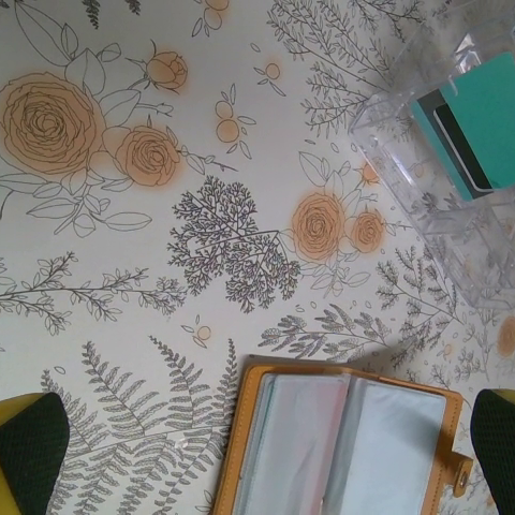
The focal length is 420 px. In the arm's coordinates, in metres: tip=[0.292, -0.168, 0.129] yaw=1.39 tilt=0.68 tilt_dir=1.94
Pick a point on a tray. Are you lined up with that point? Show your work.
Tray: pixel (391, 134)
Spot straight below the gripper: (121, 312)
Gap right in the picture ≈ 0.175 m
Gap up in the picture ≈ 0.092 m
Picture right, in the arm's axes = (cos(yaw), sin(yaw)) = (cos(1.39), sin(1.39)) = (0.180, 0.984)
Picture up, in the arm's axes = (-sin(yaw), cos(yaw)) = (-0.984, 0.180)
Move = gap right × picture right + gap up × picture up = 0.175 × (0.180, 0.984) + 0.092 × (-0.984, 0.180) = (-0.059, 0.189) m
Target = tip + move = (0.292, -0.168) + (-0.059, 0.189) = (0.233, 0.021) m
Distance to move = √((-0.059)² + 0.189²) = 0.198 m
Lined up (within 0.02 m)? 0.198 ≥ 0.02, so no
